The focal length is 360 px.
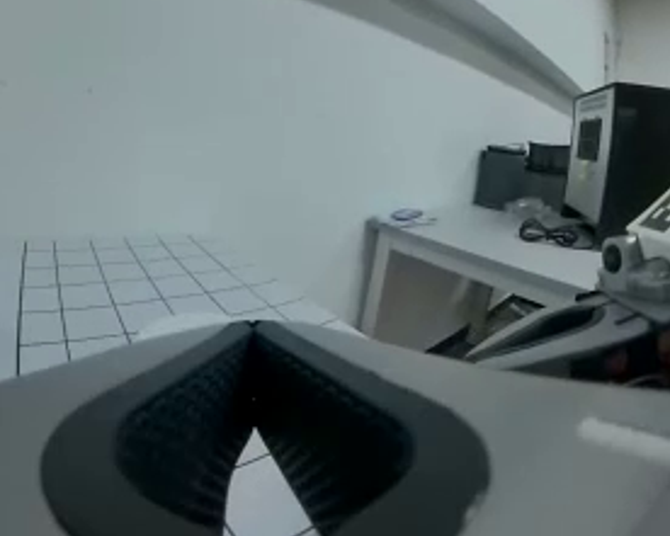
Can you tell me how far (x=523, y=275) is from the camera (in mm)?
846

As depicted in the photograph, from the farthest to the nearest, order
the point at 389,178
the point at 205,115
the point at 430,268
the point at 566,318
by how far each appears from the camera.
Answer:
the point at 430,268 → the point at 389,178 → the point at 205,115 → the point at 566,318

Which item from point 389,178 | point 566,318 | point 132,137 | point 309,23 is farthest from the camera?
point 389,178

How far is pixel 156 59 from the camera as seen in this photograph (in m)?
0.54

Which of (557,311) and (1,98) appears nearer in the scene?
(557,311)

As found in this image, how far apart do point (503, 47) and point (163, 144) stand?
1629 mm

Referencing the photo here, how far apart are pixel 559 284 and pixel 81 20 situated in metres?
1.07

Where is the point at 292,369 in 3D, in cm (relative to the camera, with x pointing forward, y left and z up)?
(9.4, 1.0, -2.6)

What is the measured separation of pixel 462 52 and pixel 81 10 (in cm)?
132.7

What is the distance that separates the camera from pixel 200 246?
2.241 ft

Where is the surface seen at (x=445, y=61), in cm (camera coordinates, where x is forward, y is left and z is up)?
(118.5, -43.2, 71.4)

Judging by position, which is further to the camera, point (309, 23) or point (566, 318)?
point (309, 23)

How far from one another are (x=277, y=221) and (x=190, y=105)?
1.188 feet

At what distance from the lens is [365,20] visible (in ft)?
2.82

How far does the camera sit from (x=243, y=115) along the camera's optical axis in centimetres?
71.5

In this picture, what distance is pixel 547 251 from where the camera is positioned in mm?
996

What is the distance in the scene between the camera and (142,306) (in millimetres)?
441

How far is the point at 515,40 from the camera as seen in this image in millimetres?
1336

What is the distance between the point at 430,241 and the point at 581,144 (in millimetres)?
721

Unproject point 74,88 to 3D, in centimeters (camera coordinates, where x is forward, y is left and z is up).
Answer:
(46.5, 44.1, 28.4)

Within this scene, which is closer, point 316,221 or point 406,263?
point 316,221

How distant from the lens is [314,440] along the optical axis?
0.09m

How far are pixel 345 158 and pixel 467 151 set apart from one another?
740 mm
